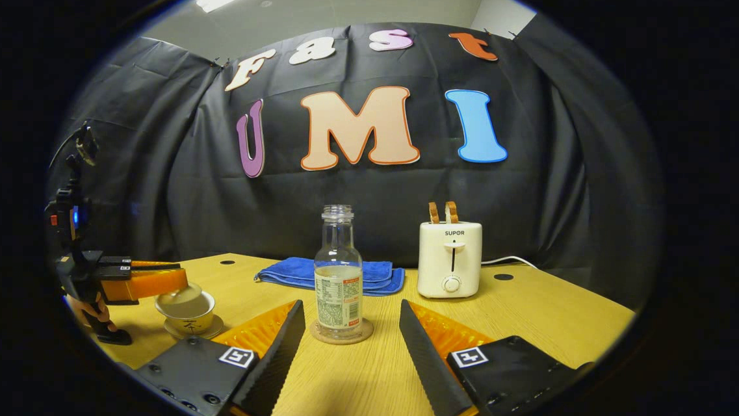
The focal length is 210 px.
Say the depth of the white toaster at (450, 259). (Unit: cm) 35.5cm or so.
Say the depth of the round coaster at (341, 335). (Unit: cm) 23.3cm or so.
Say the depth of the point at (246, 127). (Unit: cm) 70.6cm or so.
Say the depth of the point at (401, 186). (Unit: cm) 60.3cm or so.
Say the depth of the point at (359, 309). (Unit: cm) 24.6cm or so.
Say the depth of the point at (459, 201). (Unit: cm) 56.9cm or so.
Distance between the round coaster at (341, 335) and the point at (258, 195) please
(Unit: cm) About 66.8cm.
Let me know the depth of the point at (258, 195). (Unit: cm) The point at (258, 195) sits about 71.4cm away.
